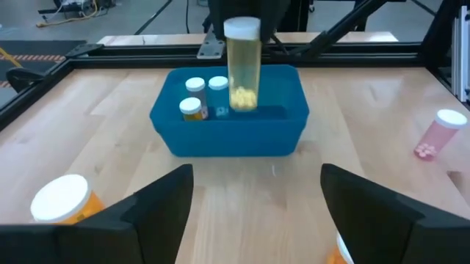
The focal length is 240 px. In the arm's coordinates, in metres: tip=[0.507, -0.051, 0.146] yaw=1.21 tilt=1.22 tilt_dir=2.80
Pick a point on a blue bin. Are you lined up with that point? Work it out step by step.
Blue bin: pixel (229, 133)
Where the gripper would land if it went straight down: below the picture
Offset right in the picture: about -0.023 m
Offset up in the picture: about 0.141 m
Picture right, in the arm's axes = (cos(yaw), sin(yaw)) = (cos(1.21), sin(1.21)) = (0.353, 0.936)
Picture up, in the arm's axes = (-sin(yaw), cos(yaw)) = (-0.936, 0.353)
Move = offset right * picture right + offset up * picture up = -0.023 * (0.353, 0.936) + 0.141 * (-0.936, 0.353) = (-0.140, 0.028) m
Goal = tip + move = (0.507, -0.051) + (-0.140, 0.028) = (0.367, -0.023) m
Distance to move = sqrt((-0.140)^2 + 0.028^2) = 0.143 m
Lined up (within 0.02 m)? 0.143 >= 0.02, so no
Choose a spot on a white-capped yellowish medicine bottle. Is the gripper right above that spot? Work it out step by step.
White-capped yellowish medicine bottle: pixel (244, 66)
Where the gripper would land if it went straight down: below the picture
Offset right in the picture: about -0.005 m
Offset up in the picture: about 0.081 m
Picture right, in the arm's axes = (cos(yaw), sin(yaw)) = (cos(1.21), sin(1.21)) = (0.353, 0.936)
Picture up, in the arm's axes = (-sin(yaw), cos(yaw)) = (-0.936, 0.353)
Move = offset right * picture right + offset up * picture up = -0.005 * (0.353, 0.936) + 0.081 * (-0.936, 0.353) = (-0.078, 0.024) m
Goal = tip + move = (0.507, -0.051) + (-0.078, 0.024) = (0.429, -0.027) m
Distance to move = sqrt((-0.078)^2 + 0.024^2) = 0.082 m
Lined up (within 0.02 m)? 0.082 >= 0.02, so no
